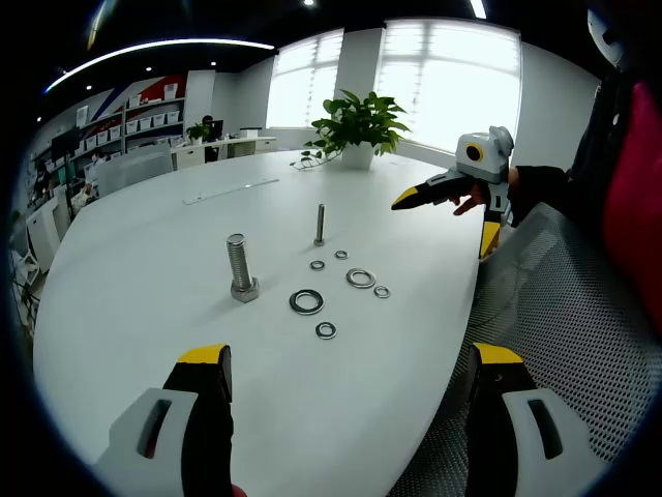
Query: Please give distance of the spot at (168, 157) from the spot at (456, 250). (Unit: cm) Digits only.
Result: 126.2
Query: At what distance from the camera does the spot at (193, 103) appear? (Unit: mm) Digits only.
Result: 3339
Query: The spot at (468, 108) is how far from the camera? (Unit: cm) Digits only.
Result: 178.0
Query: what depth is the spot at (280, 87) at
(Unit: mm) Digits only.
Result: 3229
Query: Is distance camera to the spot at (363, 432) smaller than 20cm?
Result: Yes.
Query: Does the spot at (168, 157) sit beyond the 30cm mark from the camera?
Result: Yes.
